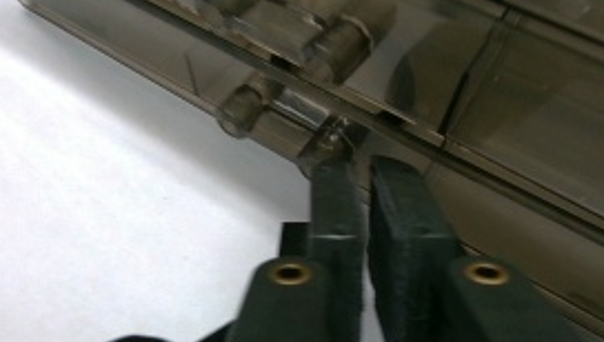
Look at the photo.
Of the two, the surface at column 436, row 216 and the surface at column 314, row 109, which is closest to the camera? the surface at column 436, row 216
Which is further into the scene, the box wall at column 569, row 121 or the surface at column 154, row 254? the surface at column 154, row 254
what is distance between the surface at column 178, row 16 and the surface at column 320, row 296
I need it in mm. about 89 millimetres
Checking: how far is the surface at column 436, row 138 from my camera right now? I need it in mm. about 93 millimetres
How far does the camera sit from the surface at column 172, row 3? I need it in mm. about 120 millimetres
